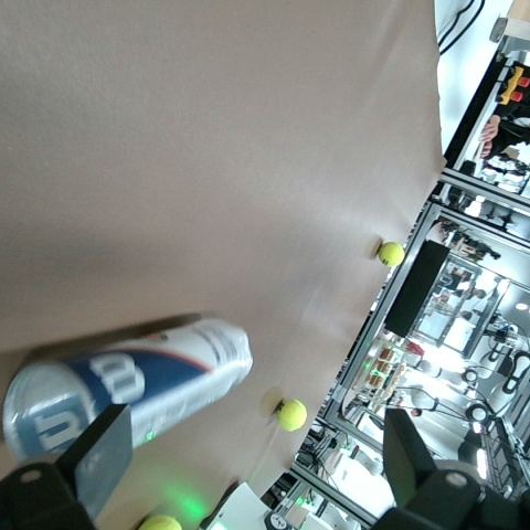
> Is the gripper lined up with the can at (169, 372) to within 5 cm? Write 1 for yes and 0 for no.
0
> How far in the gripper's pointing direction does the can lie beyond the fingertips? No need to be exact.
16 cm.
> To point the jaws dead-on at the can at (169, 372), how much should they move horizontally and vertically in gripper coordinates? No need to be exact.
Left 8 cm, down 3 cm.
